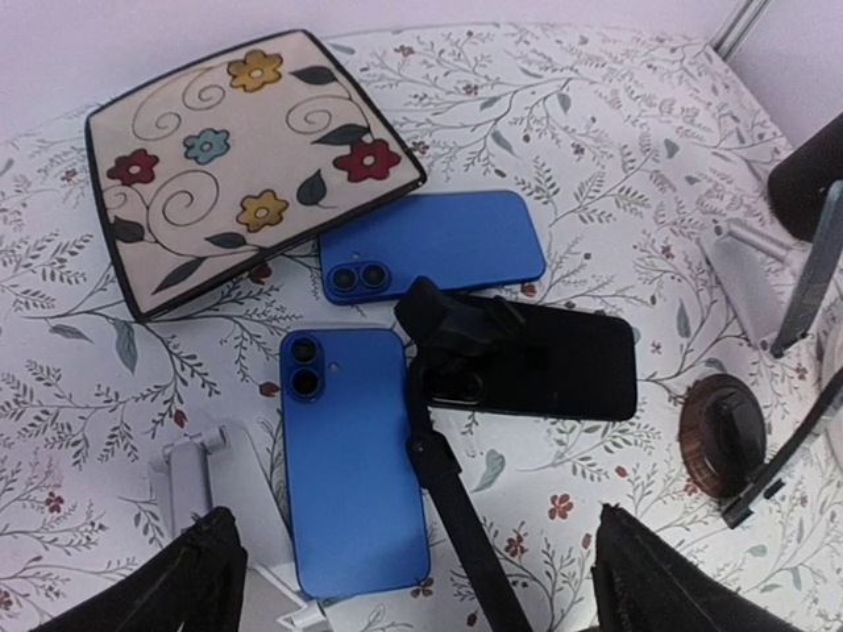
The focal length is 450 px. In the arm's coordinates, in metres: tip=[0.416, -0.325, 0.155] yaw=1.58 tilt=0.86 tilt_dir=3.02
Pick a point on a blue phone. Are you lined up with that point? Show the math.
Blue phone: pixel (461, 240)
Going straight down, the gripper lands at: (379, 511)
Error right in the picture ≈ 0.049 m
Error up in the picture ≈ 0.168 m
Picture right, in the arm's axes = (cos(yaw), sin(yaw)) = (cos(1.58), sin(1.58)) = (-0.009, 1.000)
Picture up, in the arm's axes = (-sin(yaw), cos(yaw)) = (-1.000, -0.009)
Move = error right × picture right + error up × picture up = 0.049 × (-0.009, 1.000) + 0.168 × (-1.000, -0.009) = (-0.168, 0.047) m
New position = tip + move = (0.416, -0.325) + (-0.168, 0.047) = (0.248, -0.278) m
Distance to move = √((-0.168)² + 0.047²) = 0.174 m
Lined up (within 0.02 m)? 0.174 ≥ 0.02, so no
